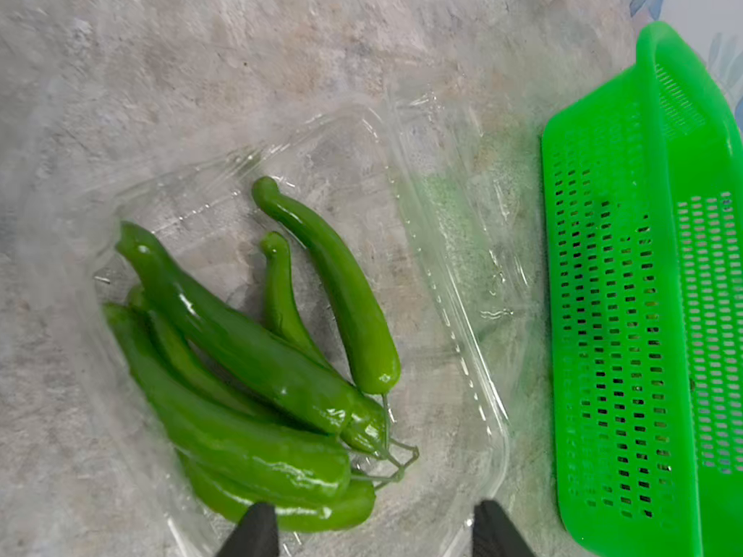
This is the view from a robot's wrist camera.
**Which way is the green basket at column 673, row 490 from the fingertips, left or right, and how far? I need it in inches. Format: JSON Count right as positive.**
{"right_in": 6.4}

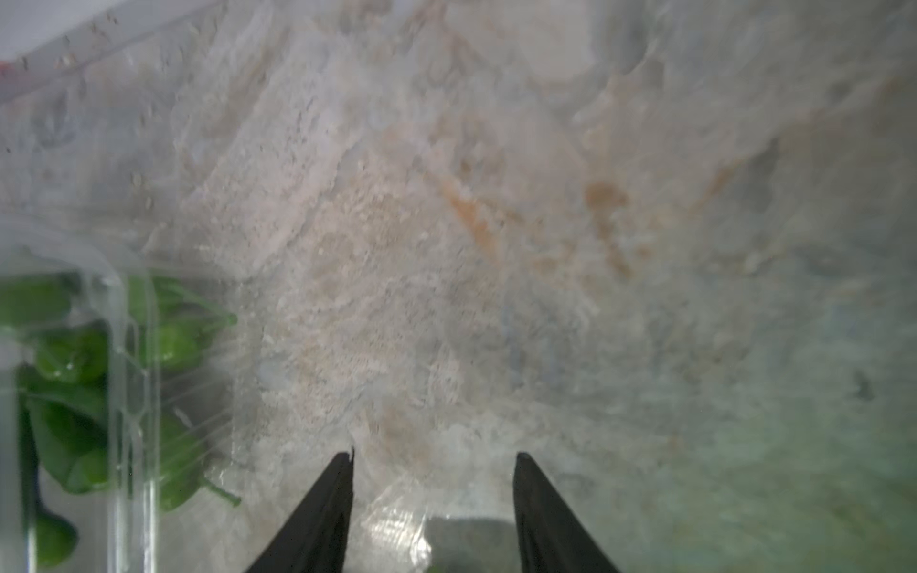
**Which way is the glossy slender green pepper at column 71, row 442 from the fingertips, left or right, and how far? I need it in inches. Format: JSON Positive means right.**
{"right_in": -5.8}

